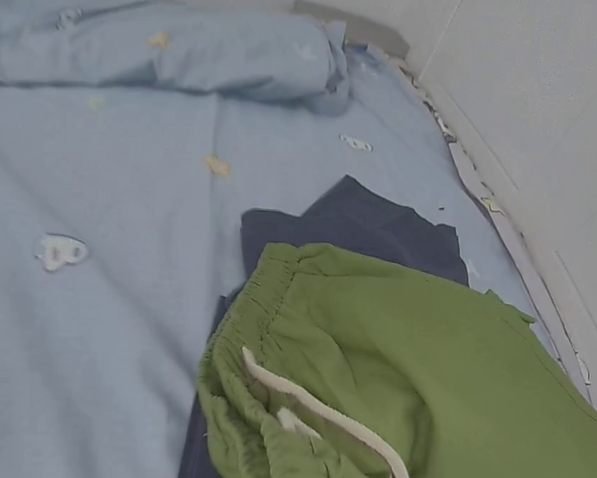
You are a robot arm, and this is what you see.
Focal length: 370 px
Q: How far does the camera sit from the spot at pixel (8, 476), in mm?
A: 158 mm
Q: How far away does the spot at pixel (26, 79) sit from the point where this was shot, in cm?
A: 47.2 cm
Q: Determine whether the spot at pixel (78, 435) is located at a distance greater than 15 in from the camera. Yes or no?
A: No
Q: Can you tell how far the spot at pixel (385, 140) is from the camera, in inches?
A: 23.5 in
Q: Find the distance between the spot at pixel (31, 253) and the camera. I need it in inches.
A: 11.0 in
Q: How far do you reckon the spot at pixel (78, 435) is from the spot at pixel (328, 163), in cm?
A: 41.3 cm
